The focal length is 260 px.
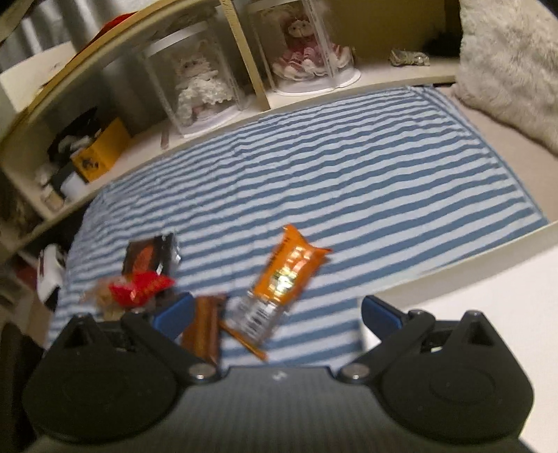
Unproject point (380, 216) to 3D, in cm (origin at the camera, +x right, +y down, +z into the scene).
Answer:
(11.4, -1.2, 27.7)

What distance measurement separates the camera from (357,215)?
286 millimetres

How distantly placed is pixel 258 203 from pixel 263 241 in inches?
2.34

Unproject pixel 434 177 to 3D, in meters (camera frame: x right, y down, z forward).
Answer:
(0.199, -0.064, 0.285)

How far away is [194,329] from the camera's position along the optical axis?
0.775 feet

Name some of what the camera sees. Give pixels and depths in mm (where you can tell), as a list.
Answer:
- furry cream pillow (512, 66)
- brown bar (204, 330): 232 mm
- curved wooden shelf (209, 104): 470 mm

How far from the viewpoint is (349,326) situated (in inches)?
8.72

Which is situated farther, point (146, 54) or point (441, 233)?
point (146, 54)

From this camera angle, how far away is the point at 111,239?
14.31 inches

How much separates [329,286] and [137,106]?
768 millimetres

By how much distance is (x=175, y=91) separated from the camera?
44.6cm

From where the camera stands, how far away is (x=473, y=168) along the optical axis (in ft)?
0.894

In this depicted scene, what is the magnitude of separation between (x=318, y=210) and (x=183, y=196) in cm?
21.1

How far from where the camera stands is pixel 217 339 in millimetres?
231

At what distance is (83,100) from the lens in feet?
1.934

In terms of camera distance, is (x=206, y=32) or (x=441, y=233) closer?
(x=441, y=233)

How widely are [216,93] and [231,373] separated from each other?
50.8 centimetres

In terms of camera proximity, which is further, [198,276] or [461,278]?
[198,276]
